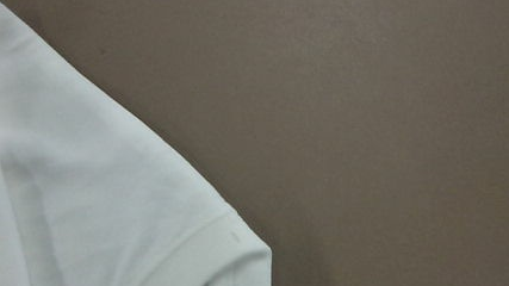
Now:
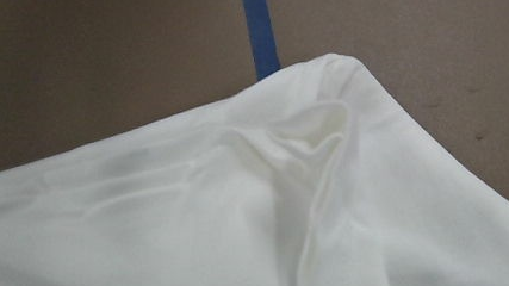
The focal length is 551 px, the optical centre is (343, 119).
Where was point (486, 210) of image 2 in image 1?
[93, 108]
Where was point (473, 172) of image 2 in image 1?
[89, 80]
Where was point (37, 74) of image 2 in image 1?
out of view
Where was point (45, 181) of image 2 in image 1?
out of view
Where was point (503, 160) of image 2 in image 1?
[114, 69]
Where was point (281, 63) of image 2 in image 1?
out of view
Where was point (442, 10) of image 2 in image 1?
out of view
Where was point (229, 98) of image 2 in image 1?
out of view
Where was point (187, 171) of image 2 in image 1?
out of view
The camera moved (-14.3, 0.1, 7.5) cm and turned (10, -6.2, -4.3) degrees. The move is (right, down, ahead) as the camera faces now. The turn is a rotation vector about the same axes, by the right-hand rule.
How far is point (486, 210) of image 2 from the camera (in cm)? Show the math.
In image 1: (93, 108)
Lens distortion: small
With the camera's turn undone = (93, 108) rotated by (-10, 6.2, 4.3) degrees = (158, 187)
Parallax in x = 158 - 486 = -328 px
Pixels from centre = 158 - 343 = -185 px
Depth = (focal length · move right - pixels from centre · move ahead) / parallax = (551 · (-14.3) - (-185) · 7.5) / (-328) = (-7879.3 - (-1387.5)) / (-328) = -6491.8 / (-328) = 19.8 cm
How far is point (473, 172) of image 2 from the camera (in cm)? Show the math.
In image 1: (89, 80)
Lens distortion: small
With the camera's turn undone = (89, 80) rotated by (-10, 6.2, 4.3) degrees = (158, 160)
Parallax in x = 158 - 473 = -315 px
Pixels from centre = 158 - 343 = -185 px
Depth = (focal length · move right - pixels from centre · move ahead) / parallax = (551 · (-14.3) - (-185) · 7.5) / (-315) = (-7879.3 - (-1387.5)) / (-315) = -6491.8 / (-315) = 20.6 cm
